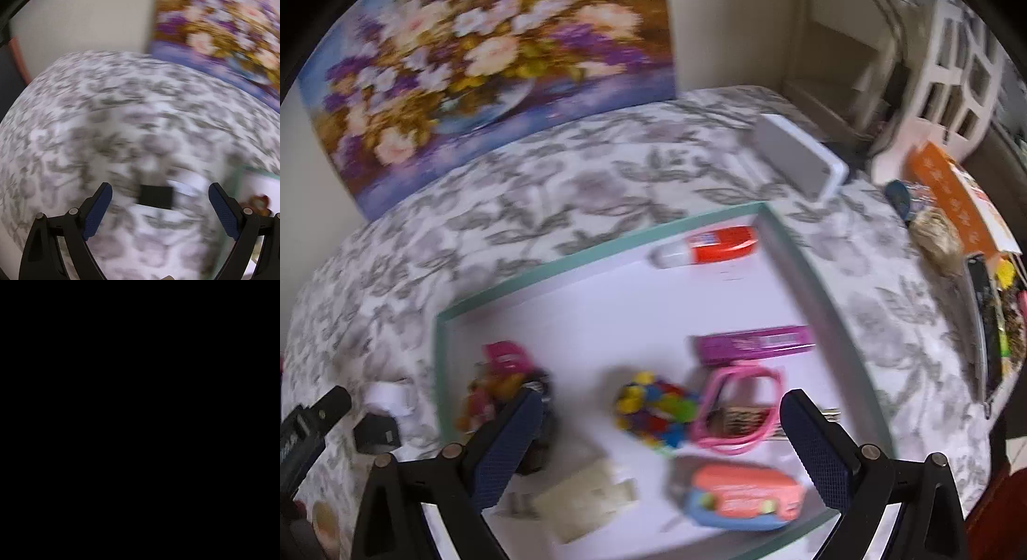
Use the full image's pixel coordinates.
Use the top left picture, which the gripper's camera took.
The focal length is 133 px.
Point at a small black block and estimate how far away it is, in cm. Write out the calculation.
Location: (156, 197)
Opposite edges: (139, 195), (173, 198)
Apparent size = sqrt((173 - 139)^2 + (198 - 195)^2) = 34 px
True size ≈ 4.2 cm
Depth = focal length * true size / apparent size = 133 * 4.2 / 34 = 16.4 cm
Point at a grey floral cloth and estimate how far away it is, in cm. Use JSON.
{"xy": [117, 120], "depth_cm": 24.5}
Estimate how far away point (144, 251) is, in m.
0.15
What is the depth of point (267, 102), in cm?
31.7
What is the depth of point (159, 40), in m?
0.31
